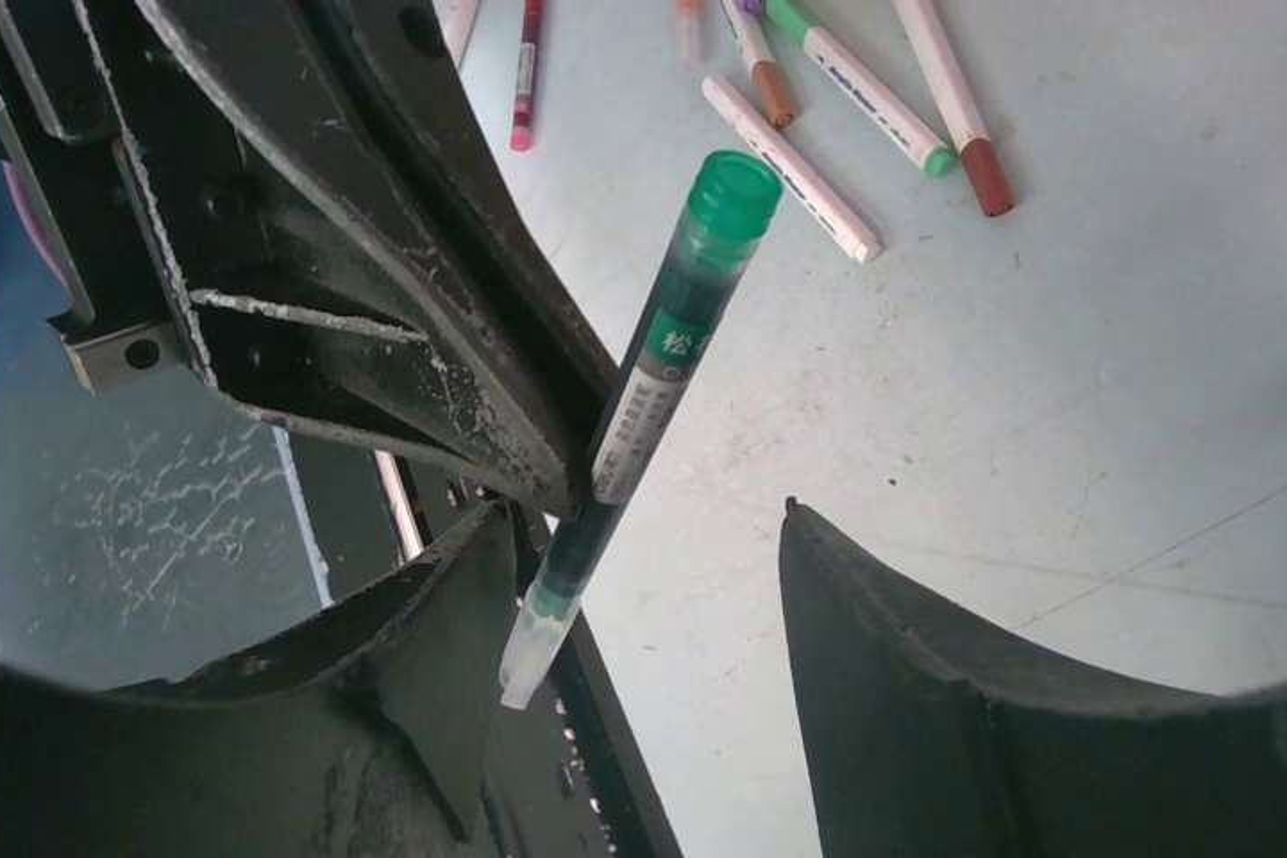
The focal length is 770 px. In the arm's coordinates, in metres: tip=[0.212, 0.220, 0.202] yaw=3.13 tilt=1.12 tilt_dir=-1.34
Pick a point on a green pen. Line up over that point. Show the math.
Green pen: at (896, 120)
Going straight down, the gripper lands at: (645, 516)
Offset right in the picture ≈ 0.029 m
Offset up in the picture ≈ 0.174 m
Picture right, in the arm's axes = (cos(yaw), sin(yaw)) = (cos(3.13), sin(3.13)) = (-1.000, 0.012)
Picture up, in the arm's axes = (-sin(yaw), cos(yaw)) = (-0.012, -1.000)
Move = offset right * picture right + offset up * picture up = 0.029 * (-1.000, 0.012) + 0.174 * (-0.012, -1.000) = (-0.031, -0.174) m
Goal = tip + move = (0.212, 0.220) + (-0.031, -0.174) = (0.181, 0.046) m
Distance to move = sqrt((-0.031)^2 + (-0.174)^2) = 0.177 m
Lined up already (within 0.02 m)? 0.177 >= 0.02, so no
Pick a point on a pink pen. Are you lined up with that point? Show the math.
Pink pen: at (528, 99)
Going straight down, the gripper lands at: (645, 516)
Offset right in the picture ≈ -0.163 m
Offset up in the picture ≈ 0.240 m
Picture right, in the arm's axes = (cos(yaw), sin(yaw)) = (cos(3.13), sin(3.13)) = (-1.000, 0.012)
Picture up, in the arm's axes = (-sin(yaw), cos(yaw)) = (-0.012, -1.000)
Move = offset right * picture right + offset up * picture up = -0.163 * (-1.000, 0.012) + 0.240 * (-0.012, -1.000) = (0.160, -0.242) m
Goal = tip + move = (0.212, 0.220) + (0.160, -0.242) = (0.372, -0.022) m
Distance to move = sqrt(0.160^2 + (-0.242)^2) = 0.290 m
Lined up (within 0.02 m)? 0.290 >= 0.02, so no
